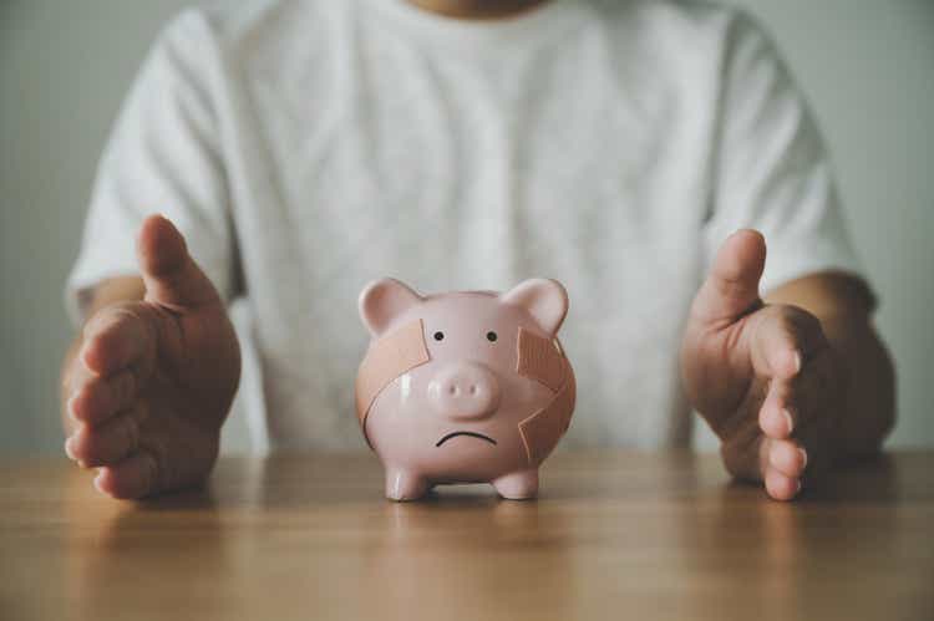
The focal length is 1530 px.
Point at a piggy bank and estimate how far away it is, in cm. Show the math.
Pixel: (465, 386)
Edge pixels: (363, 426), (559, 346)
Apparent size = sqrt((559 - 363)**2 + (426 - 346)**2) = 212 px
True size ~ 9.0 cm
Depth = focal length * true size / apparent size = 1530 * 9.0 / 212 = 65.0 cm
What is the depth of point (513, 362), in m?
0.645
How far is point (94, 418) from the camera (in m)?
0.618
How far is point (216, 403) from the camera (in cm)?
71.8
